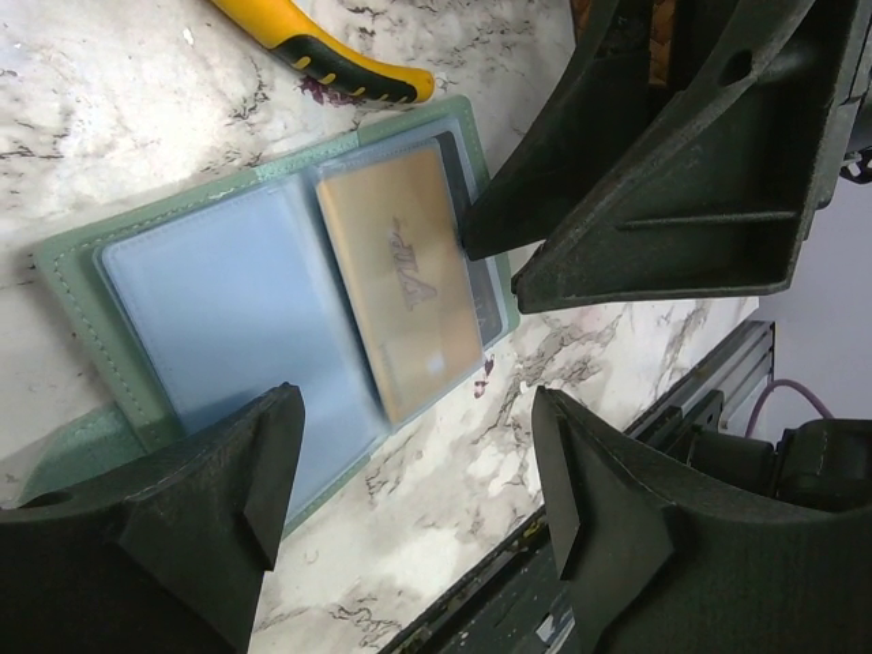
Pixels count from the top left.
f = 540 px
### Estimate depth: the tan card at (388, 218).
0.180 m

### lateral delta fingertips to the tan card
0.011 m left

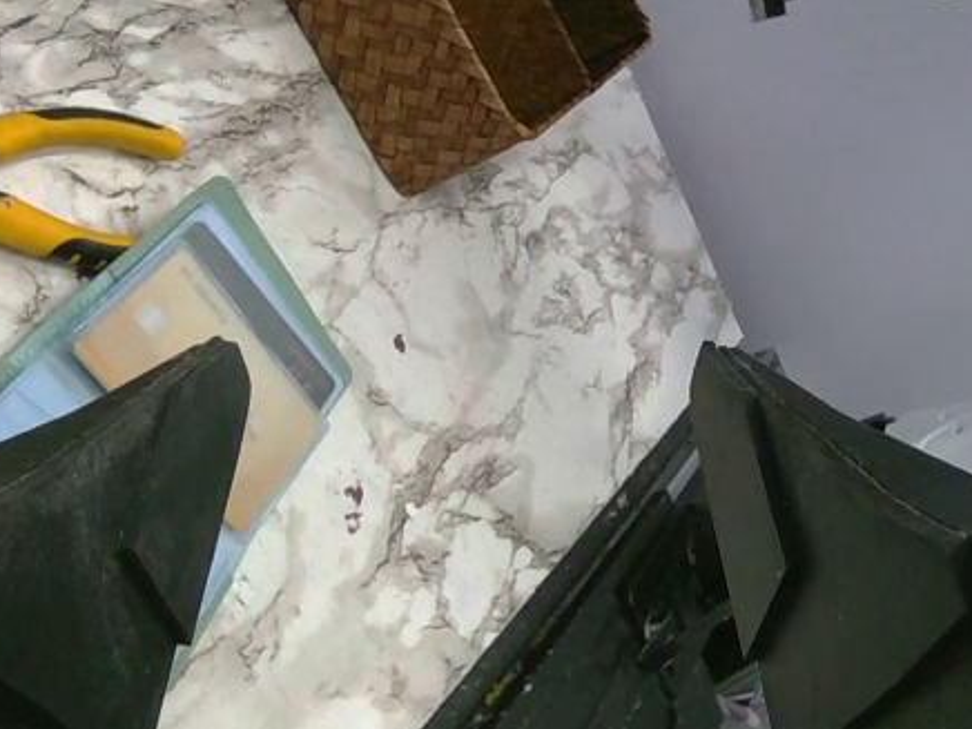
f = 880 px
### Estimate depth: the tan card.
0.294 m

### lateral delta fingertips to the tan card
0.105 m left

